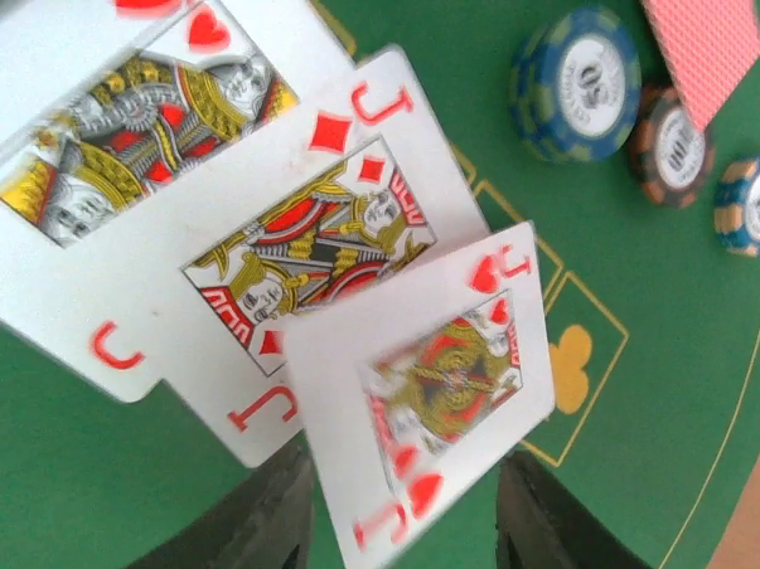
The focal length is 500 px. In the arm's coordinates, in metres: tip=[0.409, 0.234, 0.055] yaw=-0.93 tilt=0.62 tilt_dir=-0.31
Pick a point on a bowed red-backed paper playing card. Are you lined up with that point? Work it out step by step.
Bowed red-backed paper playing card: pixel (710, 38)
Where the gripper would land if lowered vertically: (363, 438)
Gap right in the image ≈ 0.133 m
Gap up in the image ≈ 0.117 m
Image right, in the arm's axes = (cos(yaw), sin(yaw)) = (cos(-0.93), sin(-0.93)) = (0.598, -0.802)
Image up, in the arm's axes = (-sin(yaw), cos(yaw)) = (0.802, 0.598)
Move = gap right × image right + gap up × image up = 0.133 × (0.598, -0.802) + 0.117 × (0.802, 0.598) = (0.173, -0.037) m
Target = tip + move = (0.409, 0.234) + (0.173, -0.037) = (0.582, 0.197) m
Distance to move = √(0.173² + (-0.037)²) = 0.177 m
Lined up (within 0.02 m)? 0.177 ≥ 0.02, so no
